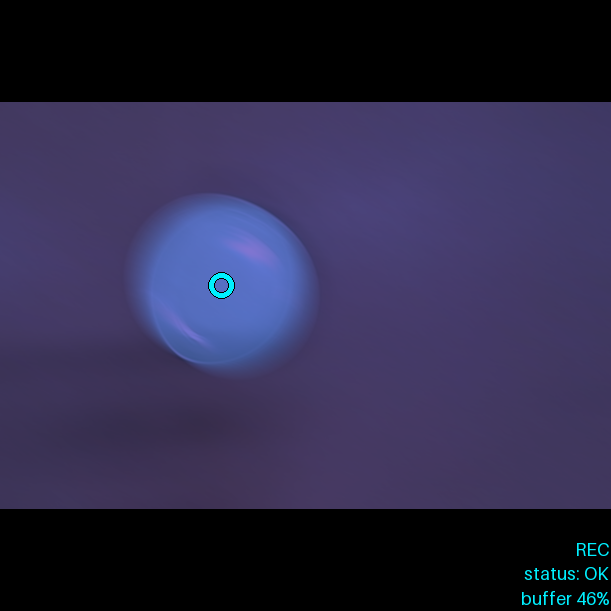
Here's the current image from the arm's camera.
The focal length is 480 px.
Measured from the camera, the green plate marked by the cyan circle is 57.7 centimetres away.
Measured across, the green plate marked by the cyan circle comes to 19.9 centimetres.
